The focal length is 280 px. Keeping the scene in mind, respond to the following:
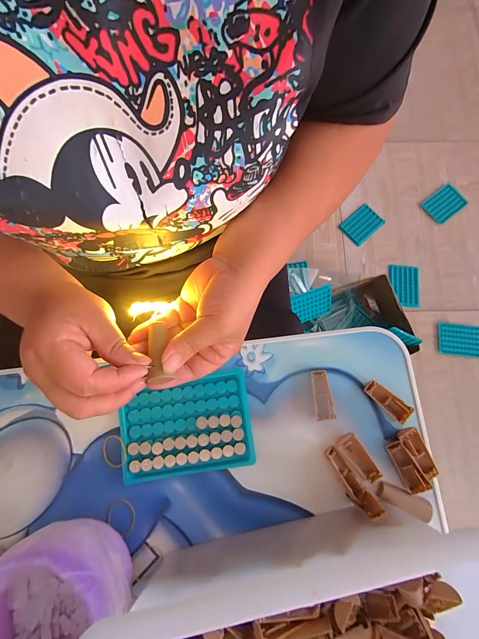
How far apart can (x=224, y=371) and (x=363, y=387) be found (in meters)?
0.150

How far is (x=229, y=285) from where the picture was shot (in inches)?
9.22

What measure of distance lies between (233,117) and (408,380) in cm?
29.6

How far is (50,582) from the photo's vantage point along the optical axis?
0.770 ft

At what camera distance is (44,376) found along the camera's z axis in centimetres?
18.8

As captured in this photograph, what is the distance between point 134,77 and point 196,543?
14.80 inches

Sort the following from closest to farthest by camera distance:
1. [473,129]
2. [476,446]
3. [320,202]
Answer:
[320,202] < [476,446] < [473,129]

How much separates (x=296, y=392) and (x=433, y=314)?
797mm

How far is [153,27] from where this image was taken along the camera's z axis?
14.8cm

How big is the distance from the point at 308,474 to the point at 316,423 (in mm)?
52

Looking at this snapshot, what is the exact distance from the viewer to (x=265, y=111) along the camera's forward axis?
166mm

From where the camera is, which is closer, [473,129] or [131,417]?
[131,417]

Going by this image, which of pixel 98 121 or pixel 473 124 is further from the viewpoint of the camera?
pixel 473 124

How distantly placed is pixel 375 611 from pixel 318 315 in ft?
1.976

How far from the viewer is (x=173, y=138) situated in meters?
0.177

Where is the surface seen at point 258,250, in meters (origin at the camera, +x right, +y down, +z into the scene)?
(0.016, -0.059, 0.240)

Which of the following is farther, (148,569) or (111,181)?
(148,569)

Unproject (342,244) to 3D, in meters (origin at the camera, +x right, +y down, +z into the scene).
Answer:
(0.332, -0.243, 0.907)

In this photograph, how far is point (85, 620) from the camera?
24.2cm

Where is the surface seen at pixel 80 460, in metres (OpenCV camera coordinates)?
(-0.162, 0.144, 0.286)

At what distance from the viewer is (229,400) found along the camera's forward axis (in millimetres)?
293

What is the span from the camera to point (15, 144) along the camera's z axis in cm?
16.3

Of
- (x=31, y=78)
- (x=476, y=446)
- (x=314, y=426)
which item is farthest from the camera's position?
(x=476, y=446)
